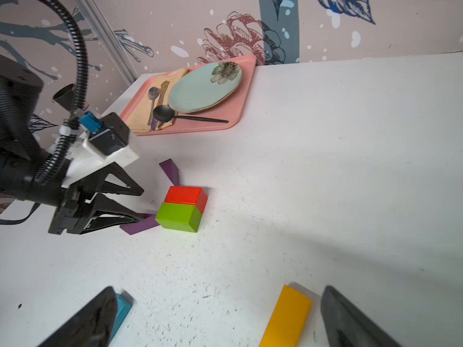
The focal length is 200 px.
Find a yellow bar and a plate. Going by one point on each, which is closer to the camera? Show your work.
Yellow bar: at (282, 334), depth ~ 19.7 cm
Plate: at (211, 82), depth ~ 53.8 cm
Comparison: 19.7 < 53.8
Answer: yellow bar
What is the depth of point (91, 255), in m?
0.35
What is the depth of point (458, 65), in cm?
33.1
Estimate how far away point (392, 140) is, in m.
0.29
